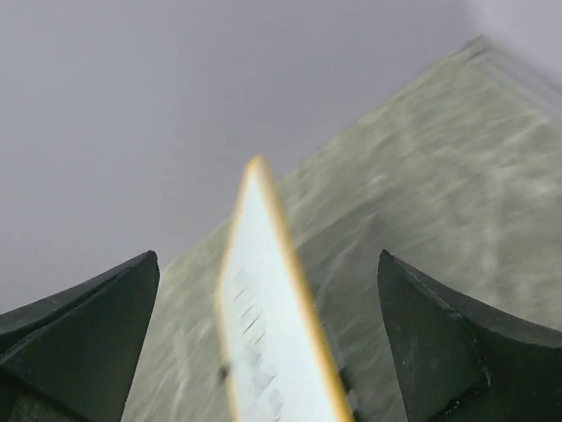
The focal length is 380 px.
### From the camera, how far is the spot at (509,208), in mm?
445

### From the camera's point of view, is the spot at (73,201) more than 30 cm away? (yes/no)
yes

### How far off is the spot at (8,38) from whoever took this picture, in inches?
18.3

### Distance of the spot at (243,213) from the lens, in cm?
48.9

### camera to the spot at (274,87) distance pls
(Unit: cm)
59.4

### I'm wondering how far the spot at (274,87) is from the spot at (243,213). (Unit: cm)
22.5

